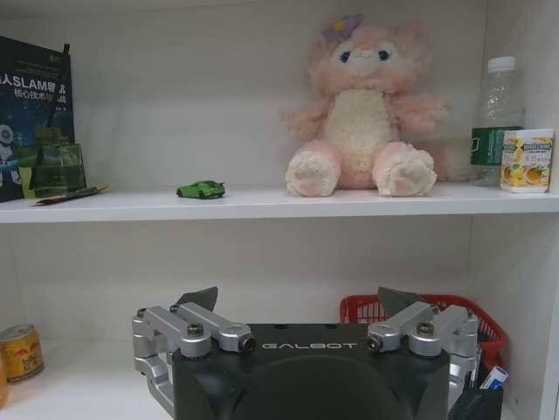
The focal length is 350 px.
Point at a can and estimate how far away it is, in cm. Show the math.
Location: (19, 353)
Endpoints: (15, 326), (27, 377)
Size in the image = sqrt((27 - 15)**2 + (377 - 326)**2) = 52 px
Physical size ~ 9.8 cm
Distance from the camera = focal length * physical size / size in the image = 350 * 9.8 / 52 = 66.0 cm
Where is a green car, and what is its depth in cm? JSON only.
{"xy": [202, 189], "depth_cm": 48.7}
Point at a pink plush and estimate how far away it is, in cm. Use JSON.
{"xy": [362, 108], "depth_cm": 50.8}
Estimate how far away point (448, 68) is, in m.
0.60
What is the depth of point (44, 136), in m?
0.56
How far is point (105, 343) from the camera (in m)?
0.76
